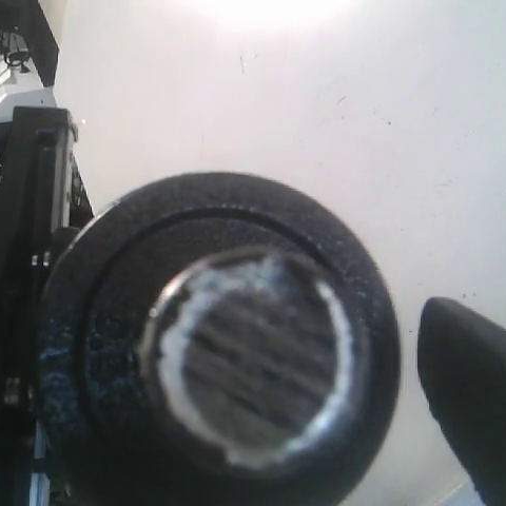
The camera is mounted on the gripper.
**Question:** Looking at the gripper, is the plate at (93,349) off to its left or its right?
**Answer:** Left

